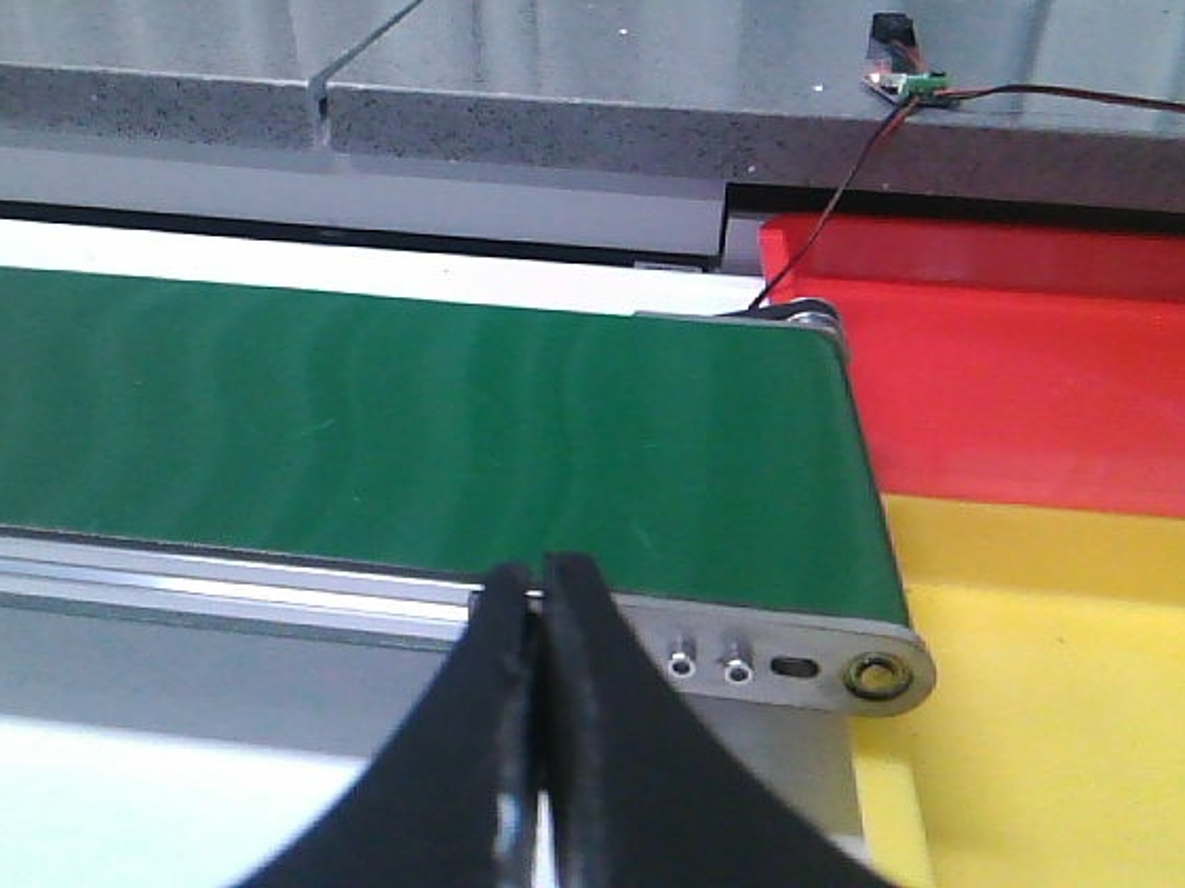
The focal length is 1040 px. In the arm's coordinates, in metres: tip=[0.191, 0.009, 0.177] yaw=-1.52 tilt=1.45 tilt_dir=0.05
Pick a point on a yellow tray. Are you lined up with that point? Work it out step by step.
Yellow tray: pixel (1042, 718)
Where the gripper would land, going straight down: below the image
Offset right in the image: about 0.150 m
Offset up in the image: about 0.141 m
Image right, in the arm's axes = (cos(yaw), sin(yaw)) = (cos(-1.52), sin(-1.52)) = (0.051, -0.999)
Image up, in the arm's axes = (-sin(yaw), cos(yaw)) = (0.999, 0.051)
Move = offset right * image right + offset up * image up = 0.150 * (0.051, -0.999) + 0.141 * (0.999, 0.051) = (0.149, -0.143) m
Target = tip + move = (0.191, 0.009) + (0.149, -0.143) = (0.340, -0.134) m
Length of the move = sqrt(0.149^2 + (-0.143)^2) = 0.207 m
Lined up (within 0.02 m)? 0.207 >= 0.02, so no
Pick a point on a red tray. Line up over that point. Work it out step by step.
Red tray: pixel (1013, 370)
Where the gripper would land, going straight down: below the image
Offset right in the image: about 0.224 m
Offset up in the image: about 0.349 m
Image right, in the arm's axes = (cos(yaw), sin(yaw)) = (cos(-1.52), sin(-1.52)) = (0.051, -0.999)
Image up, in the arm's axes = (-sin(yaw), cos(yaw)) = (0.999, 0.051)
Move = offset right * image right + offset up * image up = 0.224 * (0.051, -0.999) + 0.349 * (0.999, 0.051) = (0.360, -0.206) m
Target = tip + move = (0.191, 0.009) + (0.360, -0.206) = (0.551, -0.197) m
Length of the move = sqrt(0.360^2 + (-0.206)^2) = 0.415 m
Lined up already (within 0.02 m)? 0.415 >= 0.02, so no
